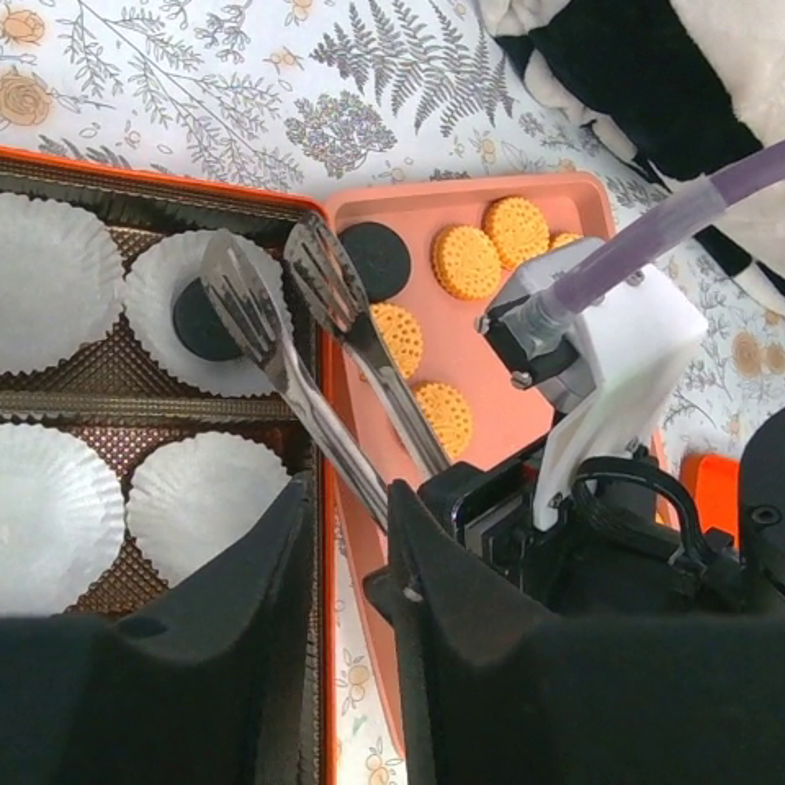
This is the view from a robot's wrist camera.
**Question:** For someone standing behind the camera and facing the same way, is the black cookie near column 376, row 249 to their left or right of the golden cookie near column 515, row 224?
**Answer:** left

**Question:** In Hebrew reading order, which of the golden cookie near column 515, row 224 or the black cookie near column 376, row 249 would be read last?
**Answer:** the black cookie

